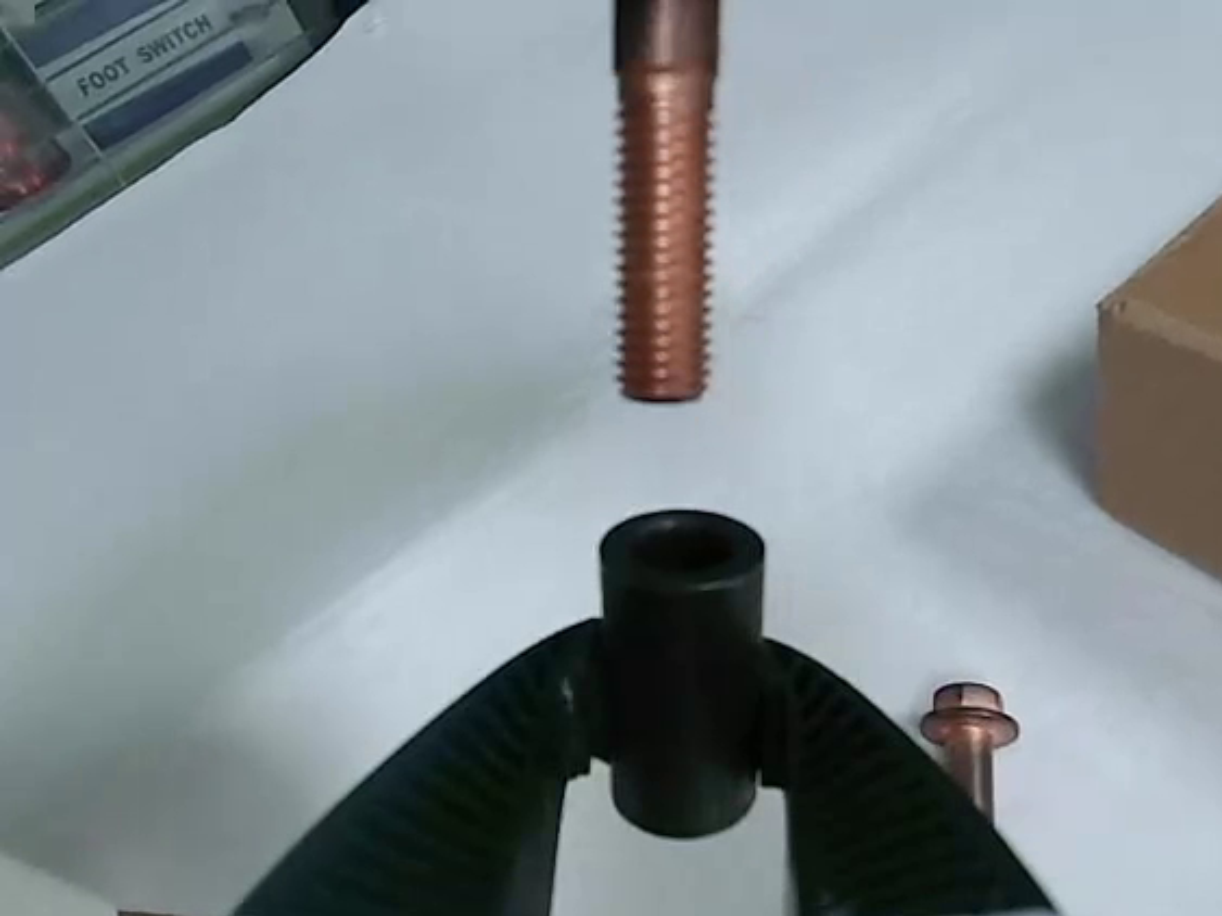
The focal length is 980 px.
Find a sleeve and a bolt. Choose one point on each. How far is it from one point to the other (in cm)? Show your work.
Sleeve: pixel (682, 663), depth ≈ 12.2 cm
Bolt: pixel (663, 239), depth ≈ 9.2 cm
Gap across the image ≈ 4.4 cm
Depth gap = 12.2 - 9.2 = 3.0 cm
Straight-line distance = sqrt(gap across the image^2 + depth gap^2) = sqrt(4.4^2 + 3.0^2) = 5.3 cm
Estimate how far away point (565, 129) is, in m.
0.449
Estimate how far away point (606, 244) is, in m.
0.383
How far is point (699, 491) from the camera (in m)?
0.285
